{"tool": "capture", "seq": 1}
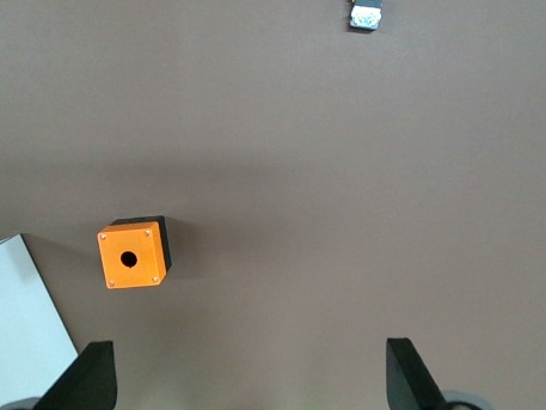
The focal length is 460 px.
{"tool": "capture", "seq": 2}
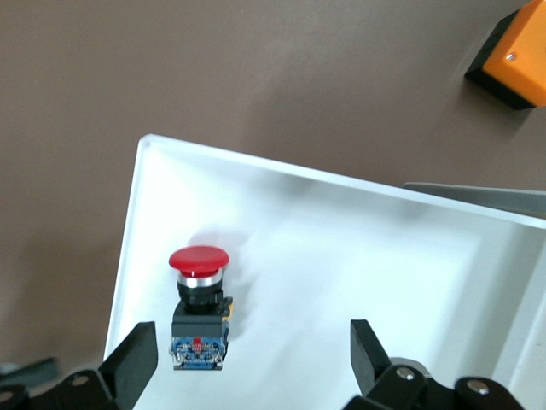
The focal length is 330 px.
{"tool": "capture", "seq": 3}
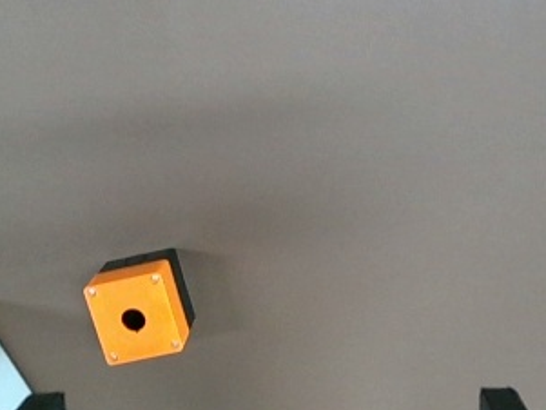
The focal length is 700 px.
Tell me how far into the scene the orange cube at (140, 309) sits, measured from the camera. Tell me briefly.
Approximately 63.6cm.
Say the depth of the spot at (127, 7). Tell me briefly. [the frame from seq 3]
Depth: 62.0cm.
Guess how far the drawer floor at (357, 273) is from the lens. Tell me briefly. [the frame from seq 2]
Somewhere near 25.3cm.
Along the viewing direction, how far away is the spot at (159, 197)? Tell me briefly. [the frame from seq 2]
Maybe 24.0cm.
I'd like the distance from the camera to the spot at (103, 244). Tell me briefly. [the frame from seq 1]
Depth: 60.0cm.
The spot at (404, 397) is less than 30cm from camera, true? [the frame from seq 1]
yes
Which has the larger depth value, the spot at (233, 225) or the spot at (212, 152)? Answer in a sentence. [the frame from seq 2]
The spot at (233, 225) is the farther one.
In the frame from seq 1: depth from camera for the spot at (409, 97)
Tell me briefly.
Depth: 59.7cm.
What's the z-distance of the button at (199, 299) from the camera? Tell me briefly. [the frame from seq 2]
21.2cm.
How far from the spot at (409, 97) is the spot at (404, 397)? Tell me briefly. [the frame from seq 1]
~52.6cm
